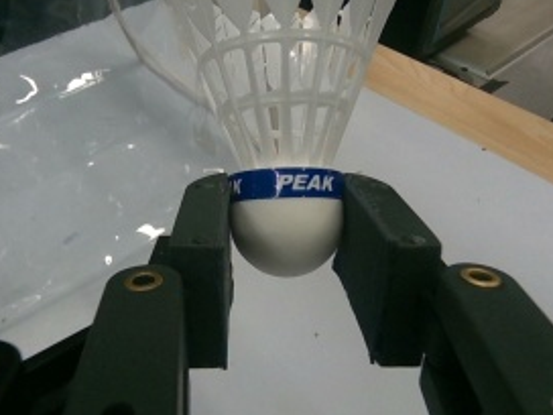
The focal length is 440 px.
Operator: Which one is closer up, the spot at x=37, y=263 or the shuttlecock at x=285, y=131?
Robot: the shuttlecock at x=285, y=131
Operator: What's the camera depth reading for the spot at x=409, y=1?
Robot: around 146.9 centimeters
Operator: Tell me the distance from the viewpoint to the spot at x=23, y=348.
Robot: around 23.5 centimeters
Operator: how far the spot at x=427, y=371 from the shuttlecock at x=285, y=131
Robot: around 5.6 centimeters
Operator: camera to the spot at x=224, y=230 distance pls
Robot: around 8.2 centimeters
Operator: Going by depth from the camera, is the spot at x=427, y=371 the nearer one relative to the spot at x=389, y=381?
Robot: yes
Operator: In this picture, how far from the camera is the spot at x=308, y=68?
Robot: around 9.8 centimeters
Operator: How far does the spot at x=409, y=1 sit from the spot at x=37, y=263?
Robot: around 150.5 centimeters
